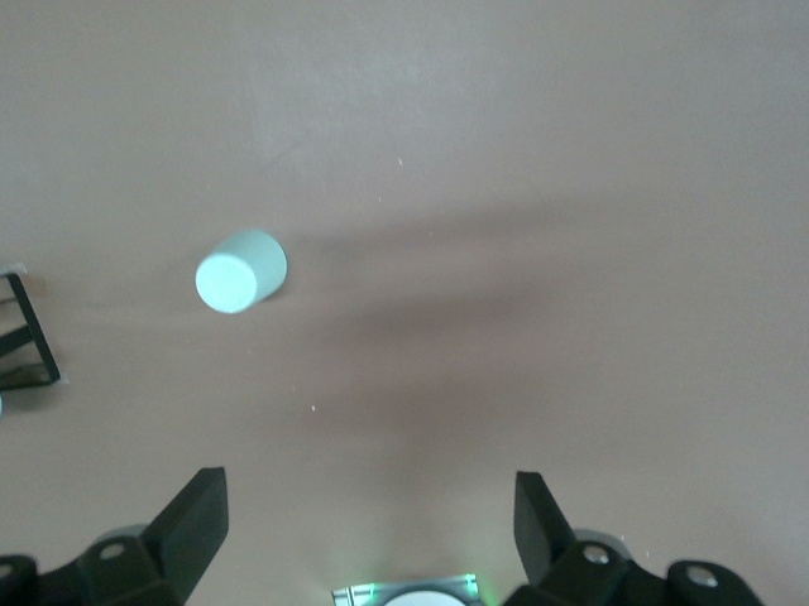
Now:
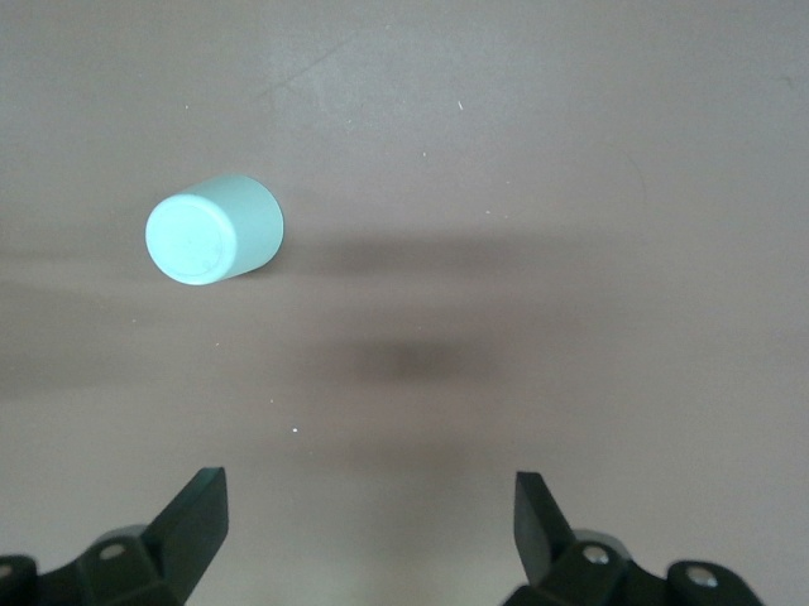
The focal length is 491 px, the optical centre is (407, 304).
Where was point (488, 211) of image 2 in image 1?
[432, 232]
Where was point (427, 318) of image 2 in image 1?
[400, 314]
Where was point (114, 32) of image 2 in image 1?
[153, 144]
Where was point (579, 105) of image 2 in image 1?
[485, 149]
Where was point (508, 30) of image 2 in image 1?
[426, 105]
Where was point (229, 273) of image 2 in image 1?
[254, 300]
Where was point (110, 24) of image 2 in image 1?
[150, 139]
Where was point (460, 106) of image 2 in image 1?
[400, 162]
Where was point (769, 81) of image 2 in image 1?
[619, 115]
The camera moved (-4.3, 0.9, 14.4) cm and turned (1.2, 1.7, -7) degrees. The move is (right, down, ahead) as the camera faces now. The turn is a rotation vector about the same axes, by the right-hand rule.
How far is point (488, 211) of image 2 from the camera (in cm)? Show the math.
Match in image 1: (432, 232)
Lens distortion: small
Without the rotation = (432, 232) rotated by (-1.2, -1.7, 7) degrees = (425, 245)
Disparity in x = 425 - 488 = -63 px
Pixels from centre = 425 - 407 = 18 px
Depth = (focal length * move right - pixels from centre * move ahead) / disparity = (491 * (-4.3) - 18 * 14.4) / (-63) = (-2111.3 - 259.2) / (-63) = -2370.5 / (-63) = 37.6 cm
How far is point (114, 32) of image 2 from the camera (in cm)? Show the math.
Match in image 1: (153, 144)
Lens distortion: small
Without the rotation = (153, 144) rotated by (-1.2, -1.7, 7) degrees = (157, 122)
Disparity in y = 122 - 32 = 90 px
Pixels from centre = 122 - 304 = -182 px
Depth = (focal length * move down - pixels from centre * move ahead) / disparity = (491 * 0.9 - (-182) * 14.4) / 90 = (441.9 - (-2620.8)) / 90 = 3062.7 / 90 = 34.0 cm
